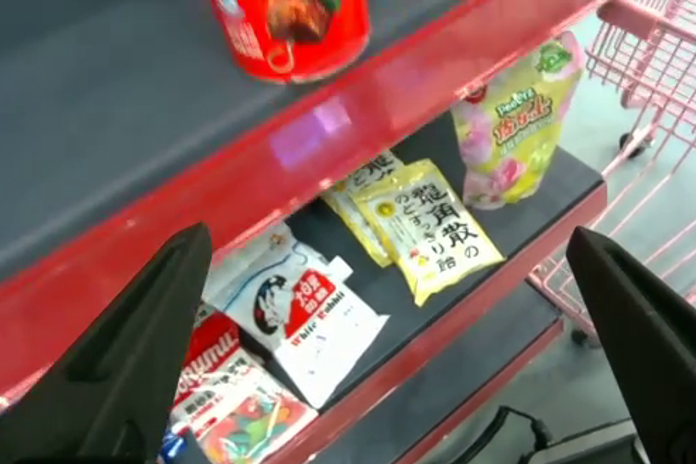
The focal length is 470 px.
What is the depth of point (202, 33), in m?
0.234
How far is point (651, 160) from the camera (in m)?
1.255
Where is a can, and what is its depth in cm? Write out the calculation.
Position in the image: (297, 40)
Endpoints: (228, 41), (367, 41)
Apparent size = 367 − 228 = 139 px
True size ≈ 5.9 cm
Distance = focal length × true size ÷ apparent size = 470 × 5.9 ÷ 139 = 19.9 cm
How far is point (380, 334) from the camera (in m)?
0.578
